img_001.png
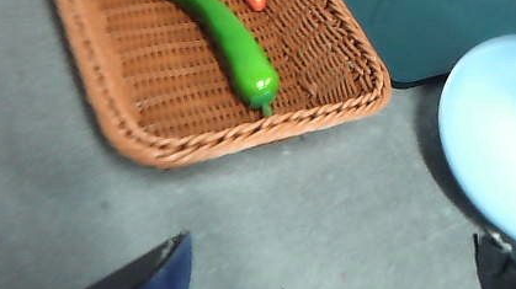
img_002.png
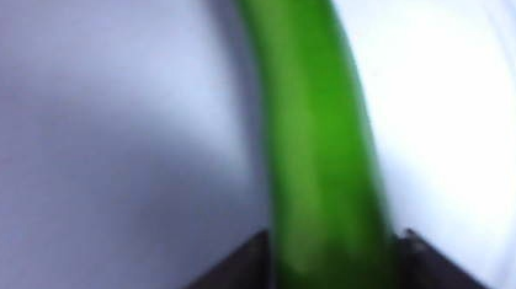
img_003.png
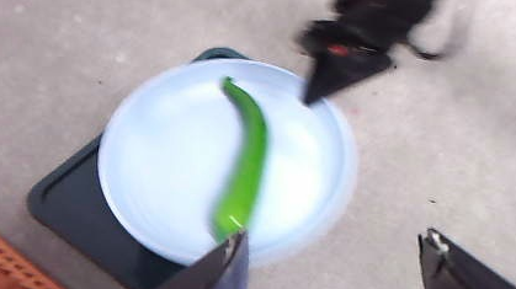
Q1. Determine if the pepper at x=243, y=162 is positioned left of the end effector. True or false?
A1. True.

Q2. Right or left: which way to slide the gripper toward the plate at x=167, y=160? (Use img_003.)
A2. Left.

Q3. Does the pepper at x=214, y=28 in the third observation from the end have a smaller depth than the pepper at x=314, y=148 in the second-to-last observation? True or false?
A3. False.

